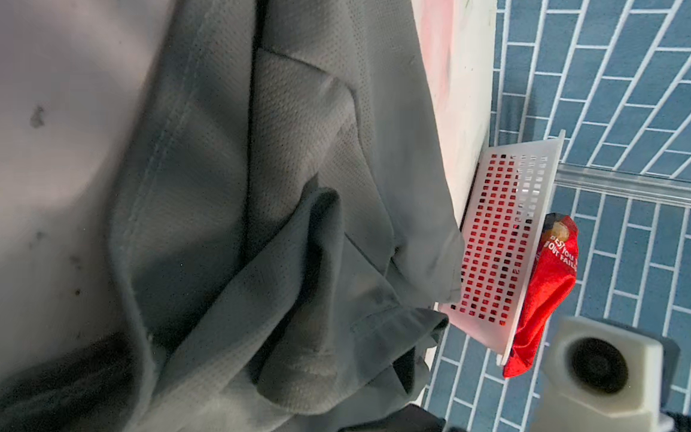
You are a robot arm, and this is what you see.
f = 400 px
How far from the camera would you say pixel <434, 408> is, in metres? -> 0.884
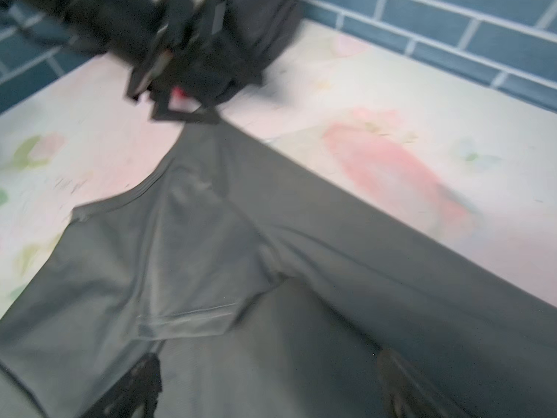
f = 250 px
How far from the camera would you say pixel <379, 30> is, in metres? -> 0.417
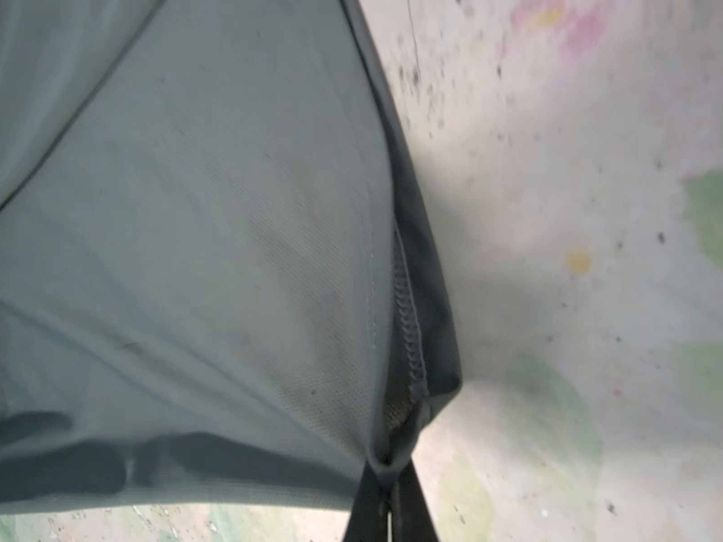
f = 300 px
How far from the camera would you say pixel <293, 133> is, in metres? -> 0.132
